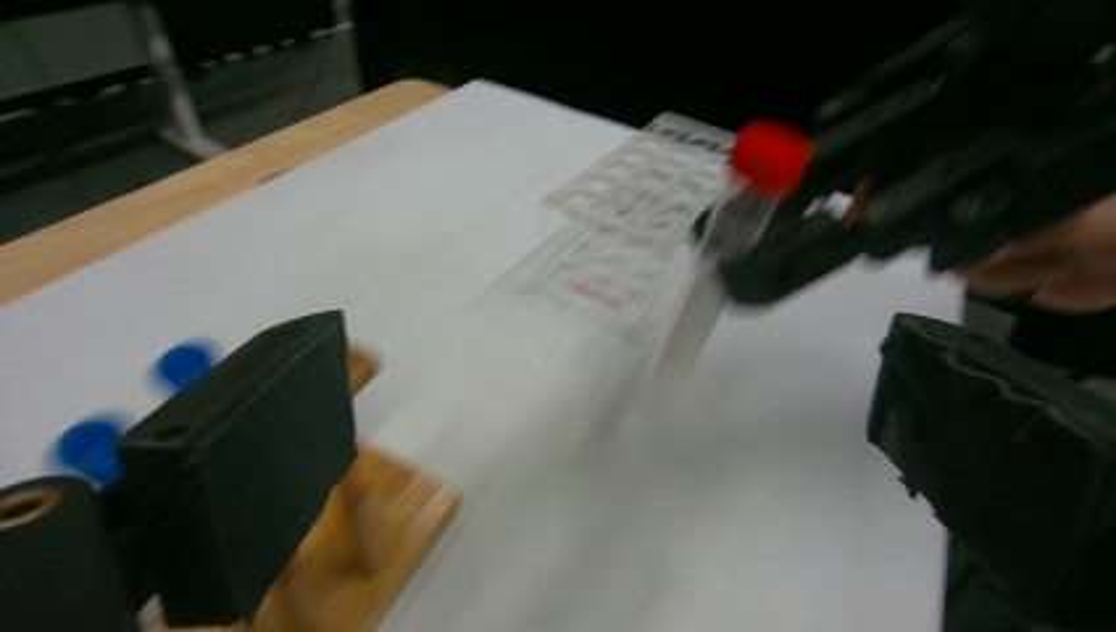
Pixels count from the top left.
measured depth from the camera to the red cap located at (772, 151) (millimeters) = 158
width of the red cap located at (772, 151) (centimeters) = 2.1
